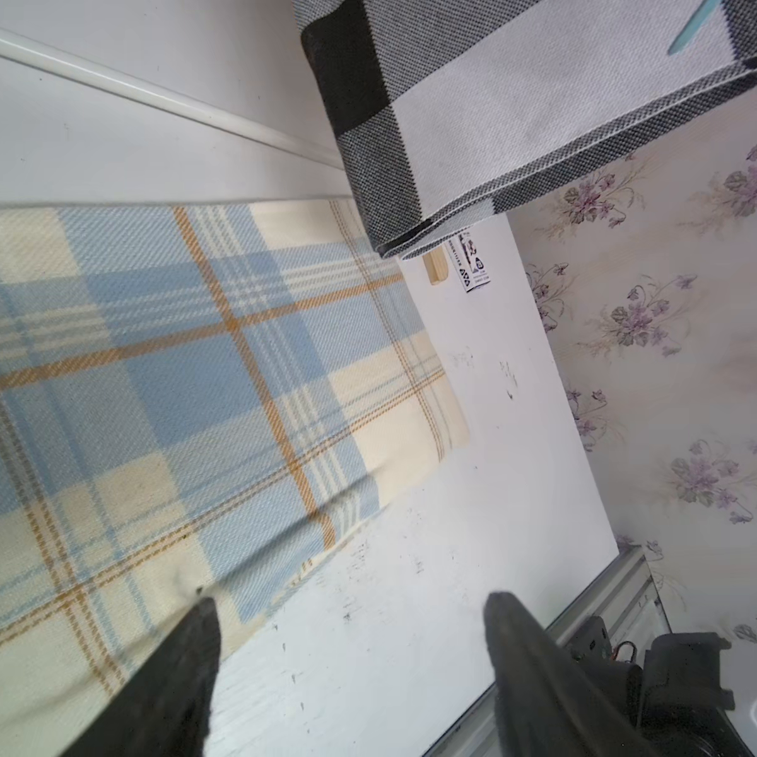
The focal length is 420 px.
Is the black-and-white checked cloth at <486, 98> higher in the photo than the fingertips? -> Yes.
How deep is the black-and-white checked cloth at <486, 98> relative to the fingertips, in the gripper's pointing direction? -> Roughly 25.4 centimetres.
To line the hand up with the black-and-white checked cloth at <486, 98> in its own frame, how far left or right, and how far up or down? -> Right: 8.2 centimetres; up: 11.2 centimetres.
